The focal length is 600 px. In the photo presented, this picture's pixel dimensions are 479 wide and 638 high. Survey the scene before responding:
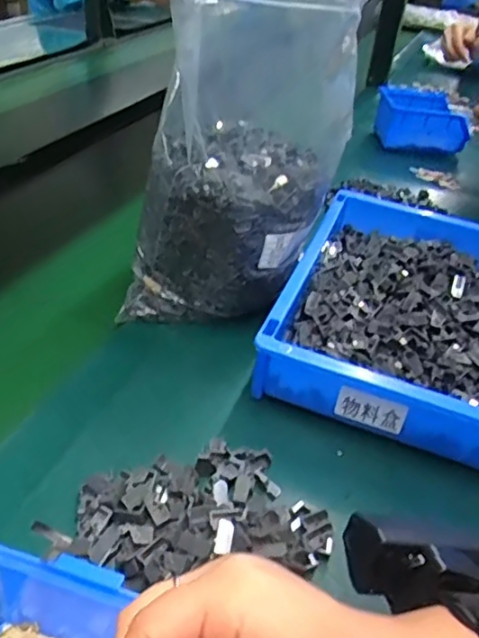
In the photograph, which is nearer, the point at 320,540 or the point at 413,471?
the point at 320,540

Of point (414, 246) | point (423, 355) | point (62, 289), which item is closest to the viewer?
point (423, 355)

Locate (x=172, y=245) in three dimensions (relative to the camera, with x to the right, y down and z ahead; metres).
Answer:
(-0.058, -0.064, 0.513)

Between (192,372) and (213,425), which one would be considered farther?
(192,372)

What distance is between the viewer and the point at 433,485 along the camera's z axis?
0.455 m

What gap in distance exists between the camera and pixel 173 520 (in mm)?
375

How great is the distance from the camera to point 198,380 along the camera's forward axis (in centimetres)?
50.7

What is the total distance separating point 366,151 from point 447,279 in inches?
20.13

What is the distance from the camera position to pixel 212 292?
533mm

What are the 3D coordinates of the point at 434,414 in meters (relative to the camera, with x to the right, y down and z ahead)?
(0.137, 0.067, 0.430)

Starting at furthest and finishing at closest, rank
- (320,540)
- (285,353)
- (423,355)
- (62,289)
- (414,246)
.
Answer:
(414,246)
(62,289)
(423,355)
(285,353)
(320,540)

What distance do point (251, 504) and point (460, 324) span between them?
0.265 meters

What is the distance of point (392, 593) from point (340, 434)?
7.69 inches

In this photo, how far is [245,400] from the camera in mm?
487

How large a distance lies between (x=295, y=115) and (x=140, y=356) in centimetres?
26.4

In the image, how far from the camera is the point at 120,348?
53.4 centimetres

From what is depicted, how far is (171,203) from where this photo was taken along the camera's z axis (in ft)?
1.629

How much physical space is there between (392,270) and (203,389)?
0.223 metres

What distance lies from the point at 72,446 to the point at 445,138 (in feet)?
2.672

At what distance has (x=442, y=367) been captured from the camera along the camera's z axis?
0.481m

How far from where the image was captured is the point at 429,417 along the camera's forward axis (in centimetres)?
43.5

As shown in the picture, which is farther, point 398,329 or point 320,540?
point 398,329

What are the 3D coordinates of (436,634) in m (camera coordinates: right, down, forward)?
(0.076, 0.123, 0.238)
